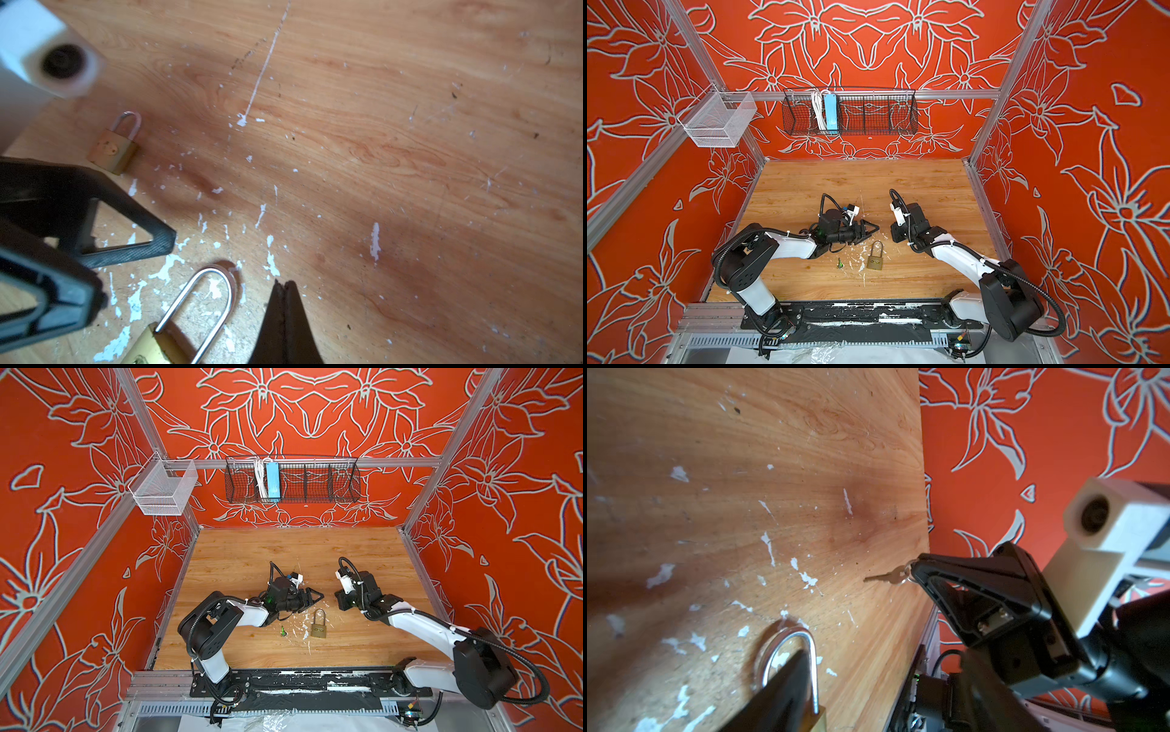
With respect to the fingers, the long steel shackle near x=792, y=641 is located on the left.
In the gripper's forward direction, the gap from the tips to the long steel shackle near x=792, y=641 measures 4.6 centimetres.
